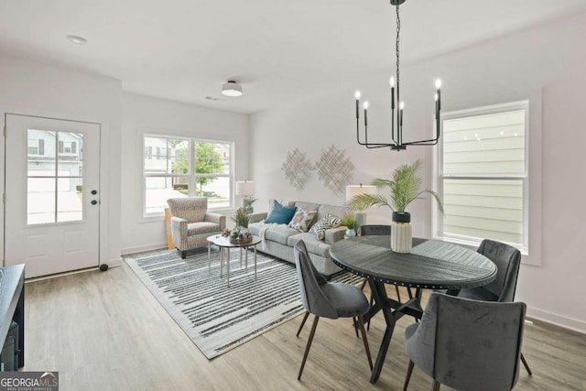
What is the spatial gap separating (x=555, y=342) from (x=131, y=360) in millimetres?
3301

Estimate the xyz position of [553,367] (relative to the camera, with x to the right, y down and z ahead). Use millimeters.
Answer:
(1823, 1205, 1965)

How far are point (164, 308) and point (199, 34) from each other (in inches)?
108

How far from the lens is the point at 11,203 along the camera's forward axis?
3381 mm

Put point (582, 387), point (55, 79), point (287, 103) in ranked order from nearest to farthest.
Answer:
point (582, 387) < point (55, 79) < point (287, 103)

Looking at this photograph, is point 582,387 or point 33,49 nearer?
point 582,387

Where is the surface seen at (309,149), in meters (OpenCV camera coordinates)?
(0.28, -0.81, 4.99)

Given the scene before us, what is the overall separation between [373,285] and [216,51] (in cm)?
290

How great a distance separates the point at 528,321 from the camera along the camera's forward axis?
260 cm

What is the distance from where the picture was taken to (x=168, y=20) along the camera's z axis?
253 centimetres

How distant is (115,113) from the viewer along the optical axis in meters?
4.06

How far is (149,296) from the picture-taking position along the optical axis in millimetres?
3096

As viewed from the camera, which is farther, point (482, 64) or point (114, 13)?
point (482, 64)

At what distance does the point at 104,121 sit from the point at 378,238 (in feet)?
13.1

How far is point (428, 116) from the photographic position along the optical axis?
3361 millimetres

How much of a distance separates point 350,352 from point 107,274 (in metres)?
3.33

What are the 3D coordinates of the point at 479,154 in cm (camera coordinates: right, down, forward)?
(204, -45, 307)

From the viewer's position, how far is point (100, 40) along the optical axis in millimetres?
2889

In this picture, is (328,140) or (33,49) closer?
(33,49)

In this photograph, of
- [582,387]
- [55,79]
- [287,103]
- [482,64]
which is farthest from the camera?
[287,103]

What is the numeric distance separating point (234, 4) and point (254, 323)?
8.91 feet

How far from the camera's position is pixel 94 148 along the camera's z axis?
12.8 ft

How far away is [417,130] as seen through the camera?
3459 millimetres
